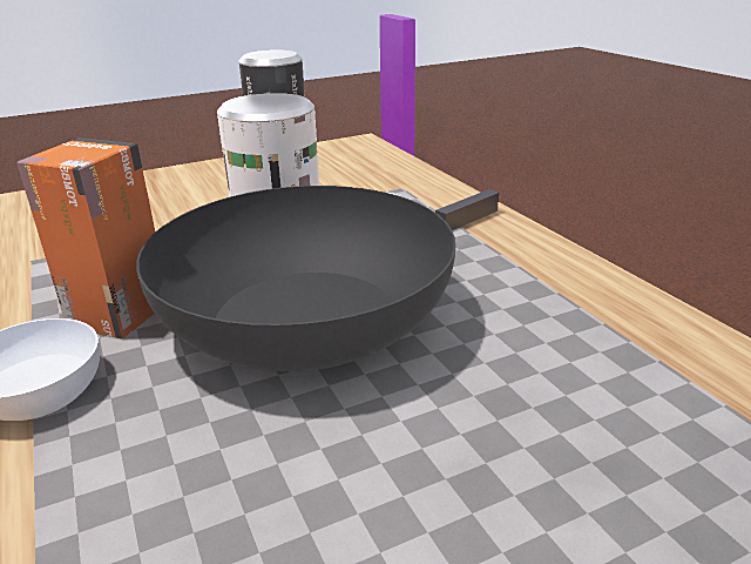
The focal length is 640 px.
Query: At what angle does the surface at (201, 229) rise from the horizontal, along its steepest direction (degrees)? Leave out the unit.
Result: 75
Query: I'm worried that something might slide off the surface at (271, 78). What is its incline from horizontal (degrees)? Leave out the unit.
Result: 90
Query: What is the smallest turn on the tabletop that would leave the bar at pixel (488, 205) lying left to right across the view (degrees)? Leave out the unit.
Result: 41
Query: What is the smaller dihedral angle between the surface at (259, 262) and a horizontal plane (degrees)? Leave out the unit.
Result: 39
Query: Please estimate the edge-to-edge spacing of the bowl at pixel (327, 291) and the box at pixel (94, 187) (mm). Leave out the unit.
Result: 5
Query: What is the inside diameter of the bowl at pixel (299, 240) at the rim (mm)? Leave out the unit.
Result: 190
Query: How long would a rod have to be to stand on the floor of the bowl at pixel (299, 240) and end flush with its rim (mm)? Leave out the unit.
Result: 54
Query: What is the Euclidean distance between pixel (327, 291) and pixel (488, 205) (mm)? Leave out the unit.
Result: 191
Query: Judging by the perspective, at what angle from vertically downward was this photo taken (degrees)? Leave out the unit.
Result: 61
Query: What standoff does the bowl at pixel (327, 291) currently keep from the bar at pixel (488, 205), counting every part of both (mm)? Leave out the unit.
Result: 76
